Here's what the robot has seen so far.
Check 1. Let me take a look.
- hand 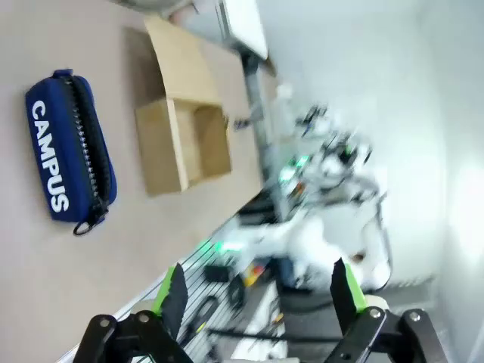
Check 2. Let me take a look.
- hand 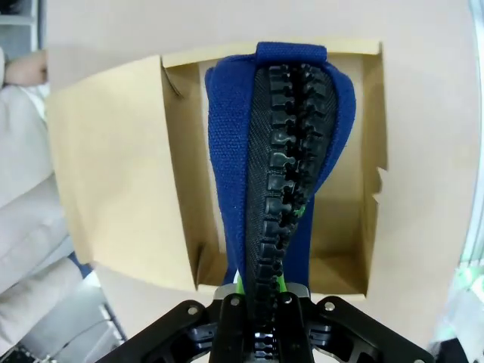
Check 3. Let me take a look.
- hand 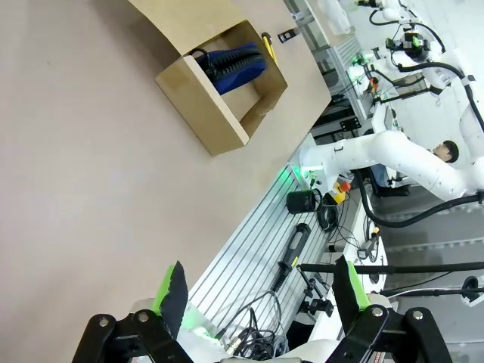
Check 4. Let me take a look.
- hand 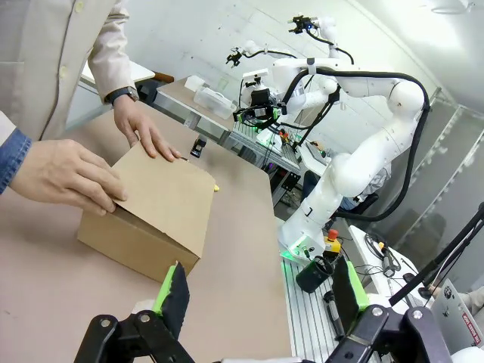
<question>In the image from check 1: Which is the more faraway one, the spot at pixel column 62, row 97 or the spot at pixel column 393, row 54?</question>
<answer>spot at pixel column 393, row 54</answer>
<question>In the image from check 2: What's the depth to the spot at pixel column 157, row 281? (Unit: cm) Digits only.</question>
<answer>30</answer>
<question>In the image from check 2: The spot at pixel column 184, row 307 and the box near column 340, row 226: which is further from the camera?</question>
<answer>box near column 340, row 226</answer>
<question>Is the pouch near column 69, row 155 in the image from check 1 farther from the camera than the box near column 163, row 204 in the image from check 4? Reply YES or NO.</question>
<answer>NO</answer>
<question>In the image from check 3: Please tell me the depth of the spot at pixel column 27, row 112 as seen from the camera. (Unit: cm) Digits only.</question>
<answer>28</answer>
